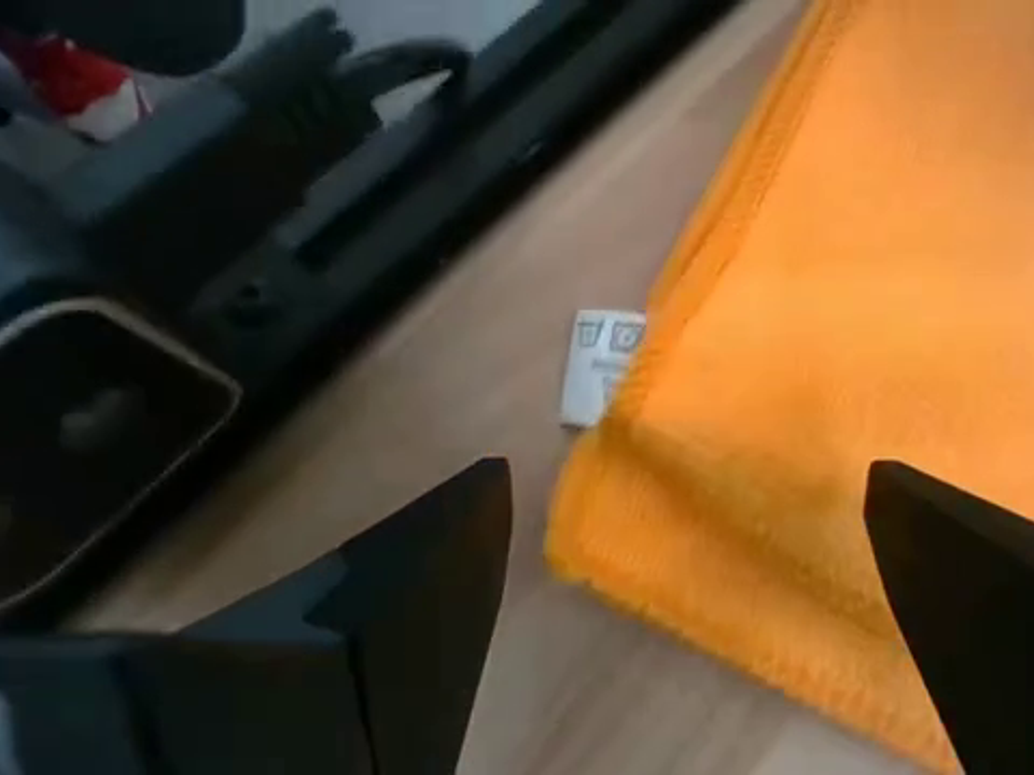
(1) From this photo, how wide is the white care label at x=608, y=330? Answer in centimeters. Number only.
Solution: 1.1
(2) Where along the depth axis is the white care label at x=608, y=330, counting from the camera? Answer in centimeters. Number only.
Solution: 12.7
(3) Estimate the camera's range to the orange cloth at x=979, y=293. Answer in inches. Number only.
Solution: 5.4
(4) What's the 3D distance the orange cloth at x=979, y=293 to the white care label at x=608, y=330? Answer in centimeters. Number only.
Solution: 7.5
